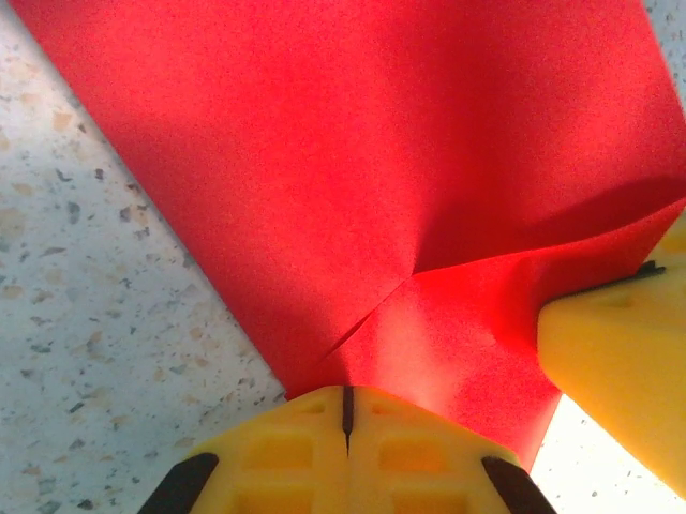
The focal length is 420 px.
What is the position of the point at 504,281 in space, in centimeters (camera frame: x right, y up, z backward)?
(3.8, -0.6, -9.9)

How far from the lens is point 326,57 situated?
84mm

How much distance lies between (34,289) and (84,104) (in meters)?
0.032

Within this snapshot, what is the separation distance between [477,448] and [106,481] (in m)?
0.068

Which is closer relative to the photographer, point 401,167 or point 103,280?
point 103,280

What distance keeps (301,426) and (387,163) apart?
5.7cm

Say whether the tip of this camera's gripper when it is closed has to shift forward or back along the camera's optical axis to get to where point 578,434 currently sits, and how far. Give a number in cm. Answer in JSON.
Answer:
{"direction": "forward", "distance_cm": 3.8}

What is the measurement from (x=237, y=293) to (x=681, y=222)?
3.55 inches

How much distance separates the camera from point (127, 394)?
7.7cm

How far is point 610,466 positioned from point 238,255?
0.471 feet

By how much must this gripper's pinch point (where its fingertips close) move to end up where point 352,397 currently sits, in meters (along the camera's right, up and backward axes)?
(0.001, 0.006, 0.011)

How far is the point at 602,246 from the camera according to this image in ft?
0.272

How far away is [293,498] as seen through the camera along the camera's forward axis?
5.8cm

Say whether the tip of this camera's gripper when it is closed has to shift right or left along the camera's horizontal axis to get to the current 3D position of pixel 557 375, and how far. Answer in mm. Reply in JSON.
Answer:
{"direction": "right", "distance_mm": 41}

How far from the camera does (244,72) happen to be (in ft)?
0.255

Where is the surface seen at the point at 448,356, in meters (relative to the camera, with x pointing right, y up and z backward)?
(0.026, -0.024, -0.101)

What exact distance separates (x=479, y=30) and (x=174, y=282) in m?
0.086

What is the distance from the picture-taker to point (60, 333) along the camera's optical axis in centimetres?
7.2

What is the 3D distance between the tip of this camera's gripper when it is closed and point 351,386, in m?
0.005

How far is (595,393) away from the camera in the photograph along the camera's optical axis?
0.241 ft

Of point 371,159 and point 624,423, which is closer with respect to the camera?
point 624,423

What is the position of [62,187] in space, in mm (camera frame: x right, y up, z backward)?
(-47, 12, -69)

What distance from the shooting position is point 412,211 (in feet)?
0.314

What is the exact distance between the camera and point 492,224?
10.1 cm

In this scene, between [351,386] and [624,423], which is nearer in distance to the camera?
[624,423]
